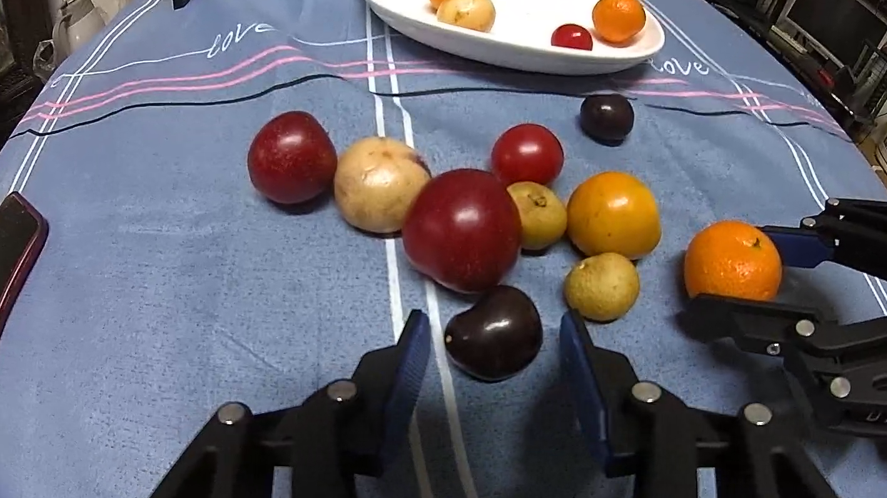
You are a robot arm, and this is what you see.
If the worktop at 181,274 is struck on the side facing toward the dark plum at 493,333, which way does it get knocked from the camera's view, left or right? Left
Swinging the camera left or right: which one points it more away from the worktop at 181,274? Right
